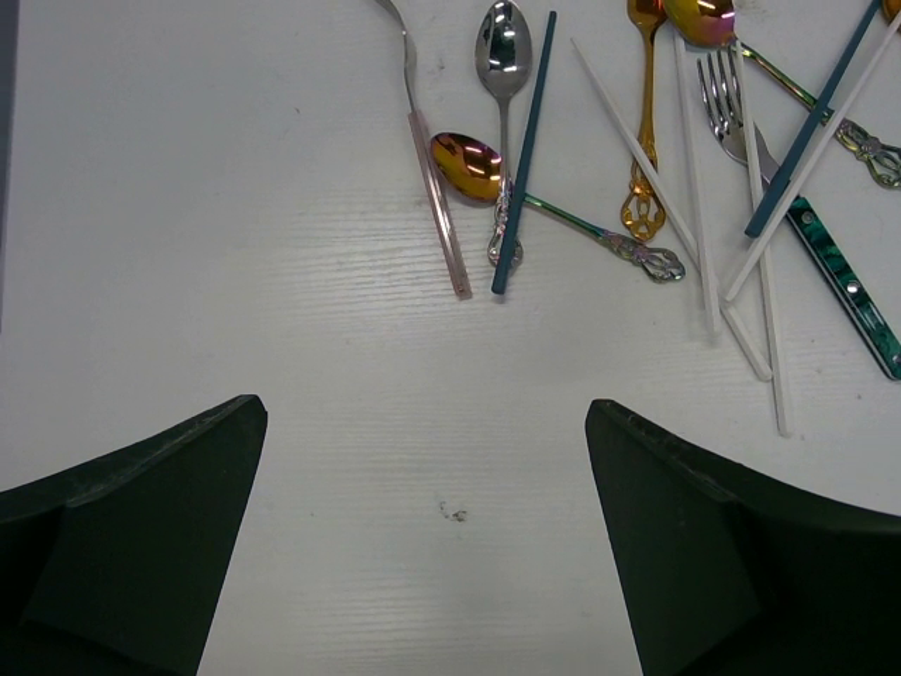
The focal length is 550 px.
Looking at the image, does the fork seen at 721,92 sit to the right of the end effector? yes
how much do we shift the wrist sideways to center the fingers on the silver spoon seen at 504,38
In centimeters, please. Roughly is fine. 4 centimeters right
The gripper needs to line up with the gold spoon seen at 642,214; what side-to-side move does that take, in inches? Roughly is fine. 5 inches right
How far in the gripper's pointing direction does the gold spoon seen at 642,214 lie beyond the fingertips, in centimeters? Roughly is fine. 18 centimeters
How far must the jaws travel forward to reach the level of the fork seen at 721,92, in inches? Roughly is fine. 10 inches
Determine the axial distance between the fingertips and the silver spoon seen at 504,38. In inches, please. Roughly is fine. 10 inches
